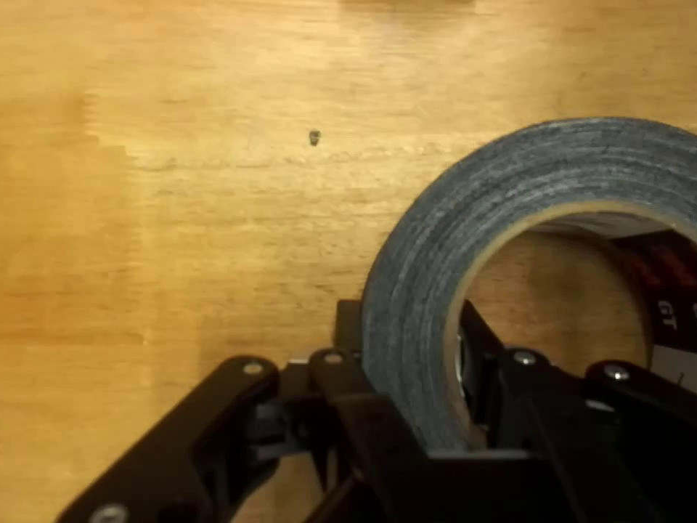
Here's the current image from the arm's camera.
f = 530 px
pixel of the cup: Can't see any cup.
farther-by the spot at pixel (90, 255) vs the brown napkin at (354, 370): Can't see any brown napkin.
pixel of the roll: (422, 246)
